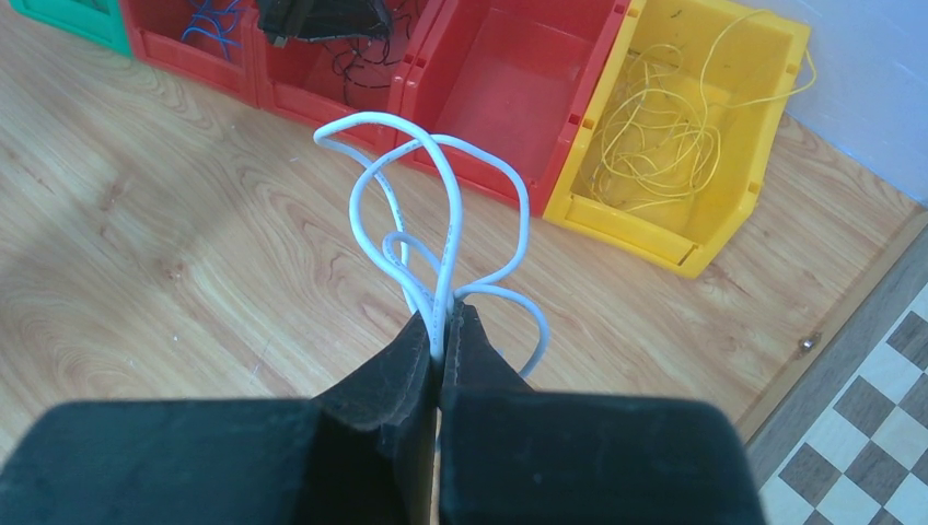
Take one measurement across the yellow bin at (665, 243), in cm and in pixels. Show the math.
Real span: about 12.0 cm
Edges: (595, 90), (767, 160)
Span in the image = sqrt((767 - 595)^2 + (160 - 90)^2) = 186 px
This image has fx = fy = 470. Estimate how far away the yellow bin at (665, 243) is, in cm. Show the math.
Distance from the camera = focal length * real span / span in the image = 470 * 12.0 / 186 = 30.3 cm
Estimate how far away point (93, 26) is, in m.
0.39
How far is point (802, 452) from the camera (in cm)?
32.0
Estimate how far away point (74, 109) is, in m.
0.42
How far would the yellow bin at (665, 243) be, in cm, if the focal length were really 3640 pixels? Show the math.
Distance from the camera = focal length * real span / span in the image = 3640 * 12.0 / 186 = 234.8 cm
